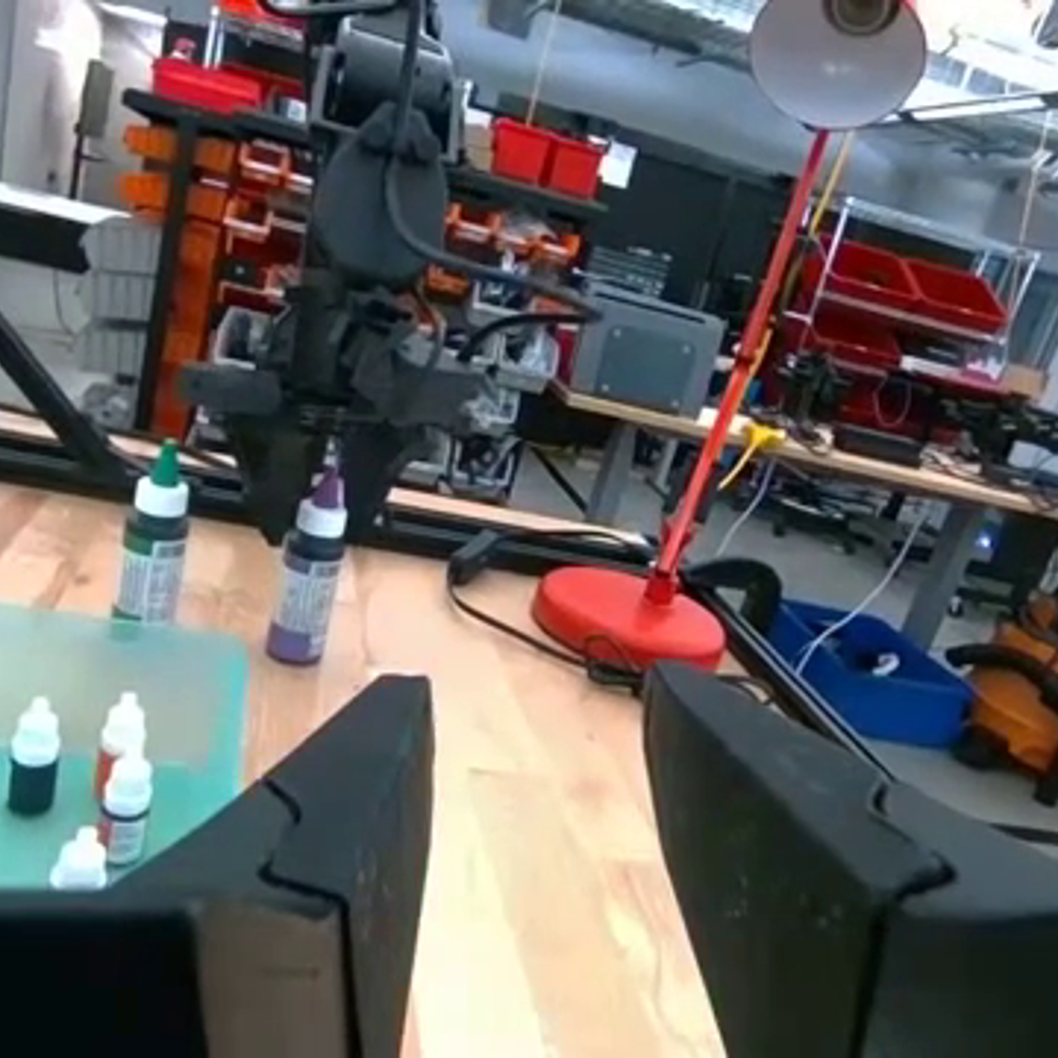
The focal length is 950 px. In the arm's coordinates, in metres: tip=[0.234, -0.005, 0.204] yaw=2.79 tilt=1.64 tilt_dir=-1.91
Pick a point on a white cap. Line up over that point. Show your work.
White cap: at (36, 736)
Where the gripper would land: below the picture
Error right in the picture ≈ -0.141 m
Error up in the picture ≈ 0.241 m
Picture right, in the arm's axes = (cos(yaw), sin(yaw)) = (cos(2.79), sin(2.79)) = (-0.939, 0.344)
Picture up, in the arm's axes = (-sin(yaw), cos(yaw)) = (-0.344, -0.939)
Move = error right × picture right + error up × picture up = -0.141 × (-0.939, 0.344) + 0.241 × (-0.344, -0.939) = (0.049, -0.275) m
New position = tip + move = (0.234, -0.005) + (0.049, -0.275) = (0.283, -0.280) m
Length of the move = √(0.049² + (-0.275)²) = 0.279 m
Lined up to begin with (within 0.02 m)? 0.279 ≥ 0.02, so no
